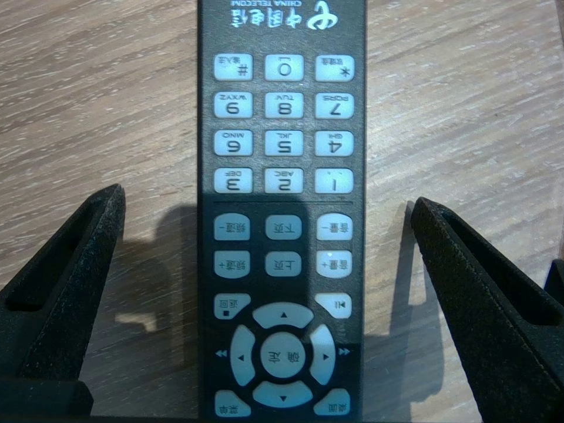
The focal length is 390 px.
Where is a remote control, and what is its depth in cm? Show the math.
Pixel: (282, 147)
Endpoints: (198, 210), (364, 210)
Apparent size = 364 - 198 = 166 px
Actual size: about 4.9 cm
Distance = focal length * actual size / apparent size = 390 * 4.9 / 166 = 11.5 cm
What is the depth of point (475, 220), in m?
0.132
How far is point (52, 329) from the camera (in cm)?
7.6
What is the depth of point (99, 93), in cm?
13.2
